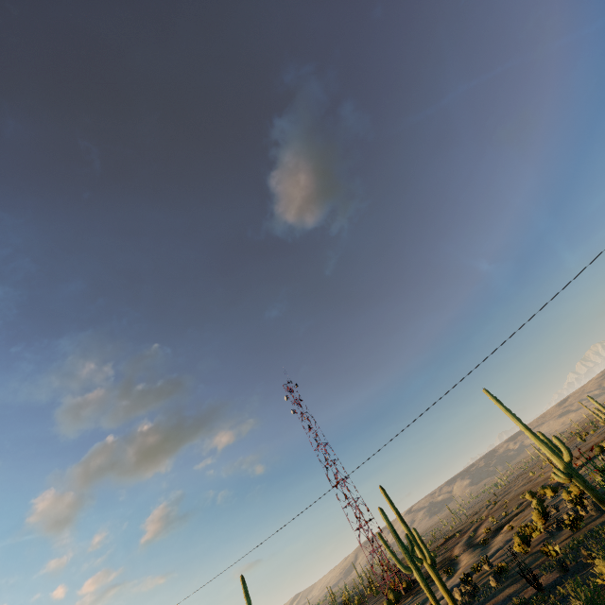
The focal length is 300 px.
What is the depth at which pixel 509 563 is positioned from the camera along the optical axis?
94.2 ft

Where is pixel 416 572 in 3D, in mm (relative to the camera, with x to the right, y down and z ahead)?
(8537, 20228, 22672)

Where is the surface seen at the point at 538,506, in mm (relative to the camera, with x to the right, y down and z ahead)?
(36986, 31946, 47438)

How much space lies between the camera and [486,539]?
57.7 metres

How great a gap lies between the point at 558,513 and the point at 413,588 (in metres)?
42.1

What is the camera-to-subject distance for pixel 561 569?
18672 millimetres

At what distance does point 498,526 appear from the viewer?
66.2 m

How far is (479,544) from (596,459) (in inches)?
1154

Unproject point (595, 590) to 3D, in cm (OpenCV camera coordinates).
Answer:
(1013, 996, 1047)

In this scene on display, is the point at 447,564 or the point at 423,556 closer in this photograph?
the point at 423,556

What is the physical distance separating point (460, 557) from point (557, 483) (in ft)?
93.5

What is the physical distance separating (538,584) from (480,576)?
18.7 m

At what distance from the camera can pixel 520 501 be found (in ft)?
262

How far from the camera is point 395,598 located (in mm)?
55344

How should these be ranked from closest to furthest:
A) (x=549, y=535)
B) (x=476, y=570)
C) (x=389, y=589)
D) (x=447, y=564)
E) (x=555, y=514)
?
(x=549, y=535)
(x=476, y=570)
(x=555, y=514)
(x=447, y=564)
(x=389, y=589)

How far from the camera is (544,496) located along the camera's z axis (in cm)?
6138

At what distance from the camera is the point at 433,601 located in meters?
21.6

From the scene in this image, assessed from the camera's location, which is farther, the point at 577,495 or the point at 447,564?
the point at 447,564

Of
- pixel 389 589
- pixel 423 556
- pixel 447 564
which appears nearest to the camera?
pixel 423 556

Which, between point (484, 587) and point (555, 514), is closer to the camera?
point (484, 587)

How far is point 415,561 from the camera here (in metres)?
23.2

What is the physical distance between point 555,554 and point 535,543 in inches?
408

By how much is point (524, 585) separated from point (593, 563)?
6.06m
